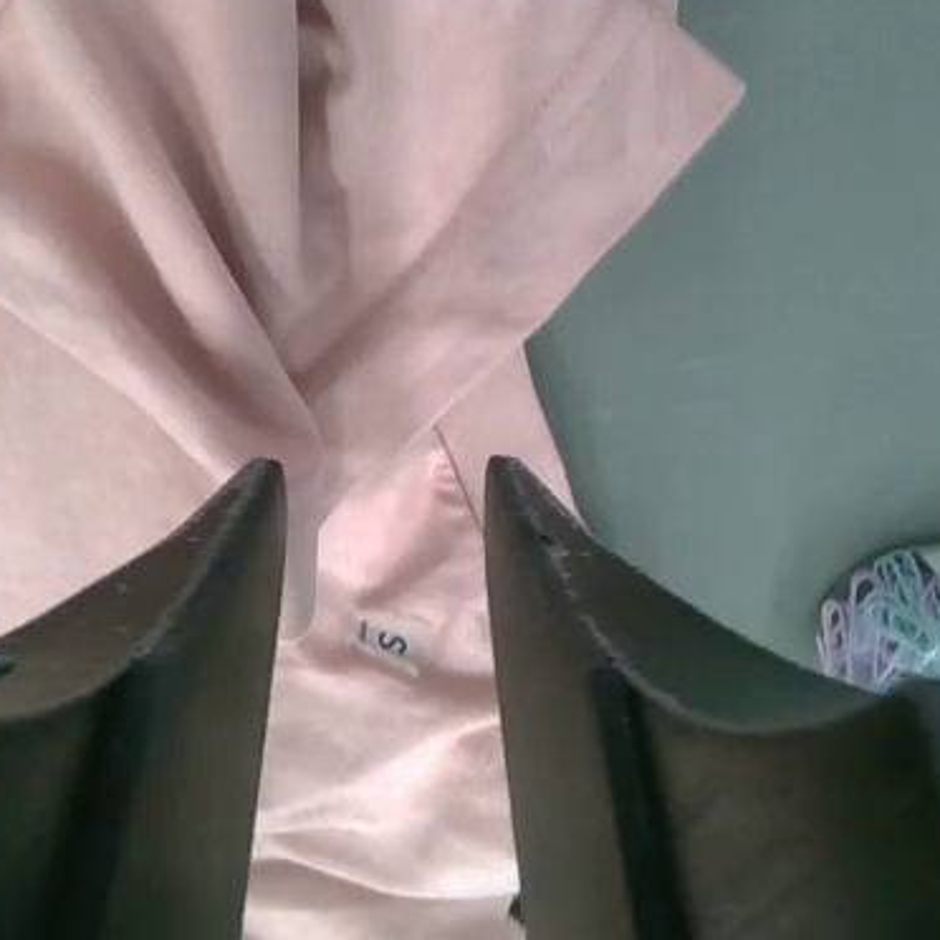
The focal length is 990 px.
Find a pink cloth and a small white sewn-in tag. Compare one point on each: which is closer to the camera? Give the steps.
Pink cloth: pixel (266, 56), depth ≈ 15.6 cm
Small white sewn-in tag: pixel (390, 638), depth ≈ 24.0 cm
Depths: 15.6 < 24.0
Closer: pink cloth
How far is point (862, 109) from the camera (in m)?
0.20
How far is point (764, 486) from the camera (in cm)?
23.6
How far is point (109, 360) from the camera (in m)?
0.18
